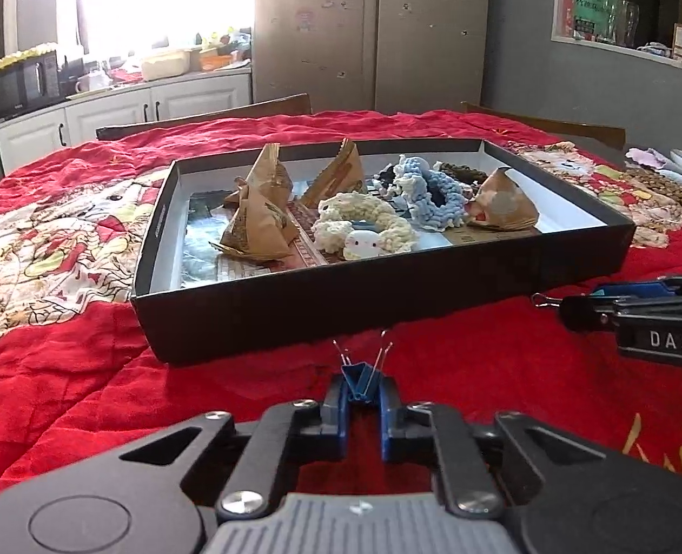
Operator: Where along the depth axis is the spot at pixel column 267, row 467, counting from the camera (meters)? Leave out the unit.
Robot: 0.071
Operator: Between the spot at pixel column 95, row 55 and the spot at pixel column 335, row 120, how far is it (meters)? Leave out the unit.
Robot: 1.878
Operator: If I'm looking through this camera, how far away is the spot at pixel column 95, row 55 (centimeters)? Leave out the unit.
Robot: 159.3
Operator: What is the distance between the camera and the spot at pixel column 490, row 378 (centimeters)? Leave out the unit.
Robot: 17.4
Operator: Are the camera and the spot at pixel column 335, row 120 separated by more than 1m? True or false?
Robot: false
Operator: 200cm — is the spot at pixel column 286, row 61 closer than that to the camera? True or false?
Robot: true
